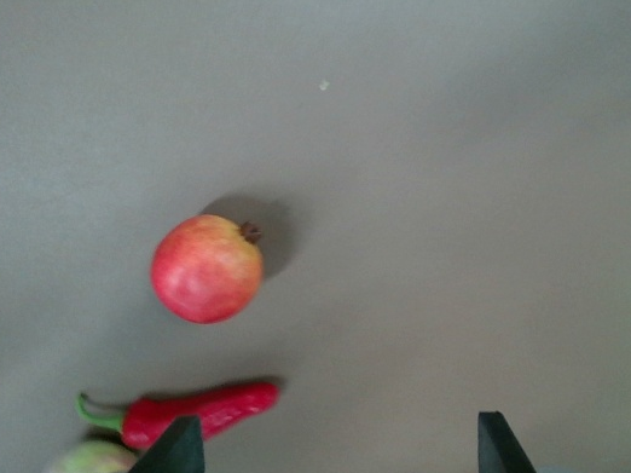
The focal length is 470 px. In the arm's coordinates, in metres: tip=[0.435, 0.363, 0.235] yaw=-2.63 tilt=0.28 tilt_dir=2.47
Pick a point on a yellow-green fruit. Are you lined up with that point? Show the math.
Yellow-green fruit: pixel (80, 472)
Spot straight below the gripper: (323, 218)
Gap right in the image ≈ -0.204 m
Gap up in the image ≈ -0.181 m
Image right, in the arm's axes = (cos(yaw), sin(yaw)) = (cos(-2.63), sin(-2.63)) = (-0.872, -0.490)
Image up, in the arm's axes = (-sin(yaw), cos(yaw)) = (0.490, -0.872)
Move = gap right · image right + gap up · image up = -0.204 · (-0.872, -0.490) + (-0.181) · (0.490, -0.872) = (0.089, 0.258) m
Target = tip + move = (0.435, 0.363) + (0.089, 0.258) = (0.524, 0.621) m
Length of the move = √(0.089² + 0.258²) = 0.273 m
Lined up (within 0.02 m)? 0.273 ≥ 0.02, so no
